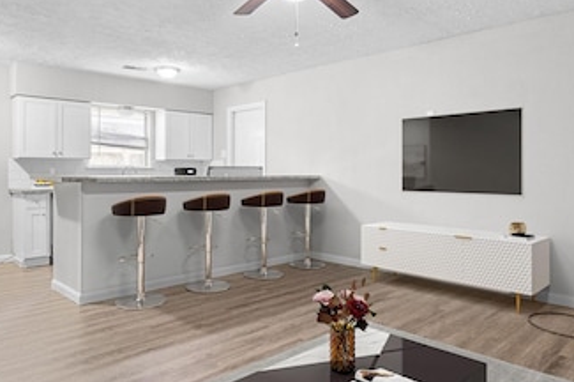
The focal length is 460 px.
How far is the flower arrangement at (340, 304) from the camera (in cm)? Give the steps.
Endpoints: (312, 299), (375, 312)
Physical span ≈ 27.3 cm
Apparent span = √((375 − 312)² + (312 − 299)²) = 64 px
Distance = focal length × physical span ÷ apparent span = 460 × 27.3 ÷ 64 = 196.2 cm
